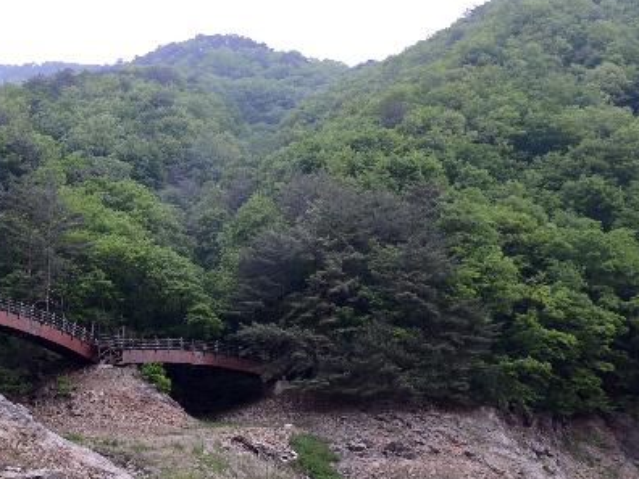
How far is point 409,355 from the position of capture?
42032 mm

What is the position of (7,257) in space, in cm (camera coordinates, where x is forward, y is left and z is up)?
(4616, 1658, -90)

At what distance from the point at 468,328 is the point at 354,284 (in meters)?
5.91

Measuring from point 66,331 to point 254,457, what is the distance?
13.2 metres

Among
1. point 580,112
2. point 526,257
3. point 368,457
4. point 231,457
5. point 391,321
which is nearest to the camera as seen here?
point 231,457

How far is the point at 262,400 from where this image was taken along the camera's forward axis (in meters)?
44.4

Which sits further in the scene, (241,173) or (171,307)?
(241,173)

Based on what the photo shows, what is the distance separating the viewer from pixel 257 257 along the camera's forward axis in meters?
47.4

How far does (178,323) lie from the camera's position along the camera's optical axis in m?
49.7

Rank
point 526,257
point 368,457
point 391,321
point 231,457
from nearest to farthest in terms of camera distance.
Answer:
point 231,457 → point 368,457 → point 391,321 → point 526,257

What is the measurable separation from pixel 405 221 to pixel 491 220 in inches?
326

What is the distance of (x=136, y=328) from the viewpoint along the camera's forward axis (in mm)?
49186

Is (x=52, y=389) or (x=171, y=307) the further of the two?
(x=171, y=307)

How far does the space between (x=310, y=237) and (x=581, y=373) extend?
51.3 feet

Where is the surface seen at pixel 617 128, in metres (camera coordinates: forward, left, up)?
(69.99, -21.20, 7.94)

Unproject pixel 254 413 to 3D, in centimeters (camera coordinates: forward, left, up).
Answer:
(4263, 311, -833)

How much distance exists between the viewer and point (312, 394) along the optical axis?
141 feet

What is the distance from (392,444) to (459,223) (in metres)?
17.8

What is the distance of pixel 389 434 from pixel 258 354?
9.25 meters

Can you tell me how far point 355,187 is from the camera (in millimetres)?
52229

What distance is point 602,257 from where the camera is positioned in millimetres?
55389

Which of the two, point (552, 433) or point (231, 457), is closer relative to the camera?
point (231, 457)

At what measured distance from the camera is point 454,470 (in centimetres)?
3726
